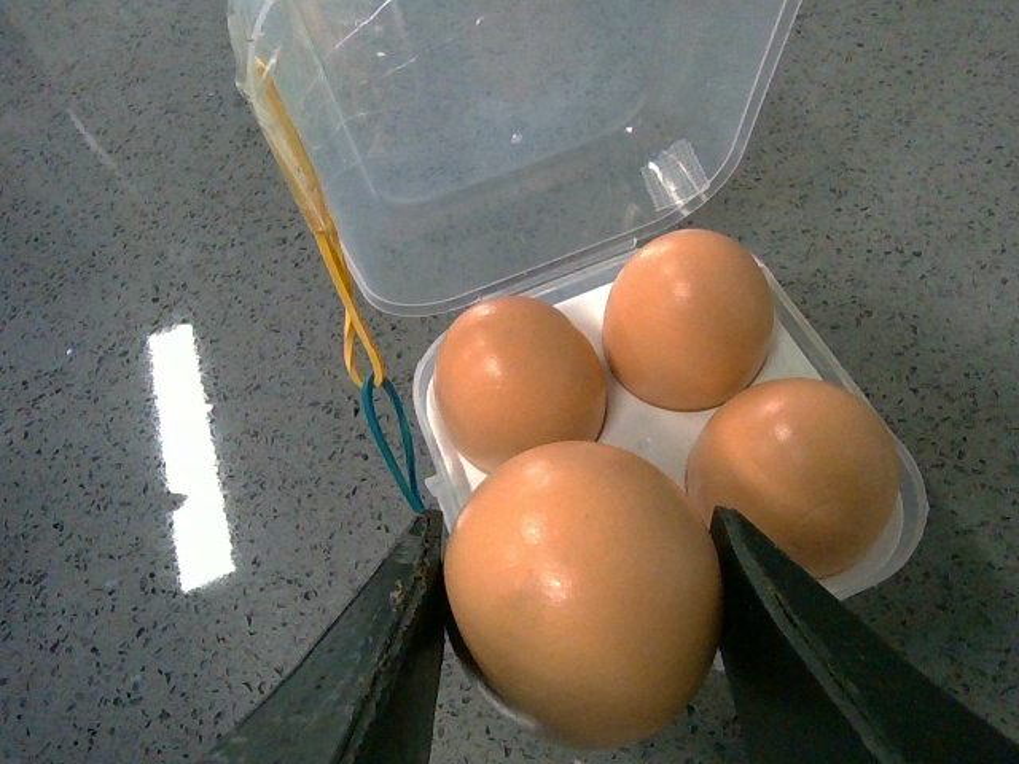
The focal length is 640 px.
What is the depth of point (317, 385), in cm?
21.4
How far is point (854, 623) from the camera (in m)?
0.073
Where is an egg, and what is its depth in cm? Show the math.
Position in the image: (585, 581)
Edges: (511, 461), (664, 723)
Size in the image = √((664 − 511)² + (723 − 461)²) = 303 px
Real size ≈ 3.9 cm
Distance = focal length × real size ÷ size in the image = 640 × 3.9 ÷ 303 = 8.2 cm
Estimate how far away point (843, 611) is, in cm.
7.5
